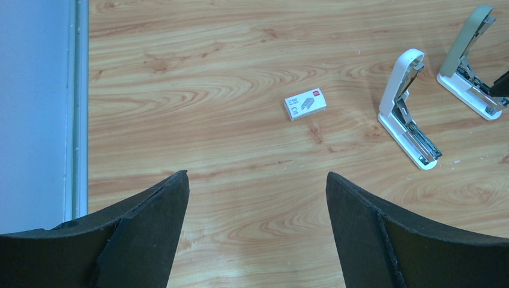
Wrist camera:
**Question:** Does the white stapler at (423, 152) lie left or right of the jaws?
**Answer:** right

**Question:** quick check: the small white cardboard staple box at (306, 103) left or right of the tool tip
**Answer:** right

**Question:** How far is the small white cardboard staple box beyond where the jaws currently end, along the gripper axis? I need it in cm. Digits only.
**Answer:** 20.1

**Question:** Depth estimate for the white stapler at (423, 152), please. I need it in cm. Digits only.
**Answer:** 35.3

